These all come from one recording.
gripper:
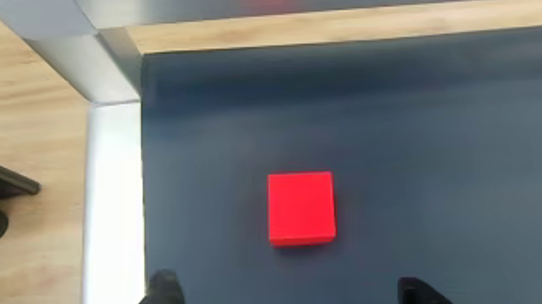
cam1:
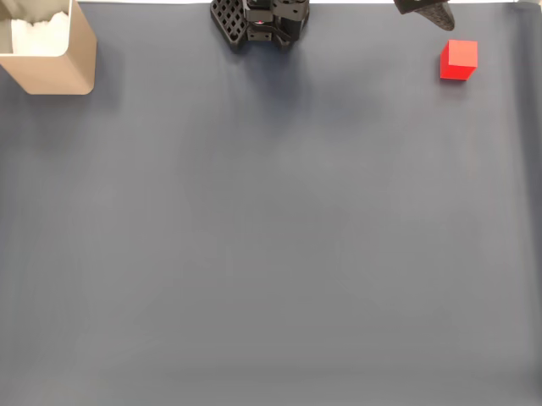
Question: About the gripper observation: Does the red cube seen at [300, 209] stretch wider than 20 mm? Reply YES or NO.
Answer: YES

